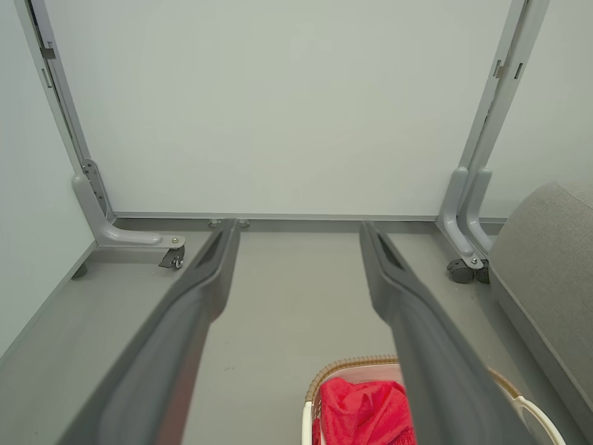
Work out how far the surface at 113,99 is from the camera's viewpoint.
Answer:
71.6 cm
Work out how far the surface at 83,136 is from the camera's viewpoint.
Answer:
76.0 cm
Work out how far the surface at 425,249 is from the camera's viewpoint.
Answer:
93.0 cm
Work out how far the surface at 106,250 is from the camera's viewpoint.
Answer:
80.7 cm
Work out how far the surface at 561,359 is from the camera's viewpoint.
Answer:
48.5 cm
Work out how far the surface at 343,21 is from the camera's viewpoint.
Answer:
65.5 cm
